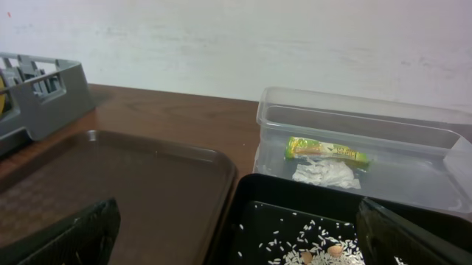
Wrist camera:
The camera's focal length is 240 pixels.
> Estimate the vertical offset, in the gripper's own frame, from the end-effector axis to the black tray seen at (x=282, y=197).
down: 13.5 cm
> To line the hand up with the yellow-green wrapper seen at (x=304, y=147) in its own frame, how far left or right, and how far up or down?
right: 10.8 cm, down: 10.6 cm
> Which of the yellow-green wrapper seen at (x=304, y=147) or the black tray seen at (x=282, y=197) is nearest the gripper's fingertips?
black tray
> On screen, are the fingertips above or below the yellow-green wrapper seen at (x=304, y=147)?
below
